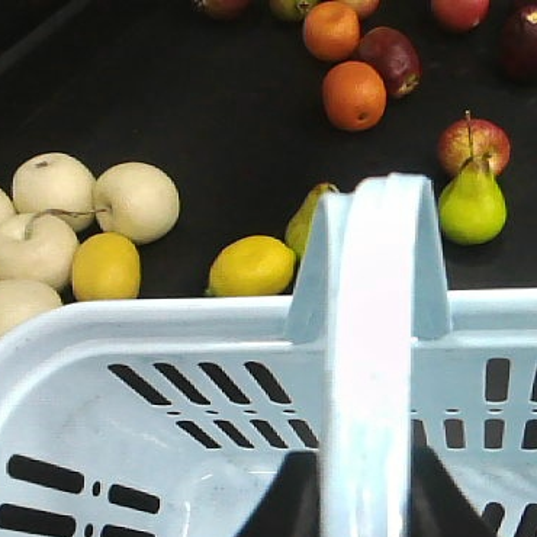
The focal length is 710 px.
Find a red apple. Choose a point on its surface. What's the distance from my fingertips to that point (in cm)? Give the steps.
Where the fingertips would meet: pixel (360, 496), depth ≈ 12.0 cm
Red apple: pixel (470, 137), depth ≈ 74.7 cm
Forward = object depth - fingertip depth = 74.7 - 12.0 = 62.7 cm
Right of the fingertips ≈ 11.7 cm
Down from the fingertips ≈ -21.8 cm
Distance = √(forward² + right² + down²) = √(62.7² + 11.7² + (-21.8)²) = 67.4 cm
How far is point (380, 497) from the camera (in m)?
0.10
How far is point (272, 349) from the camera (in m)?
0.24
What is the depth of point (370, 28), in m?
0.97
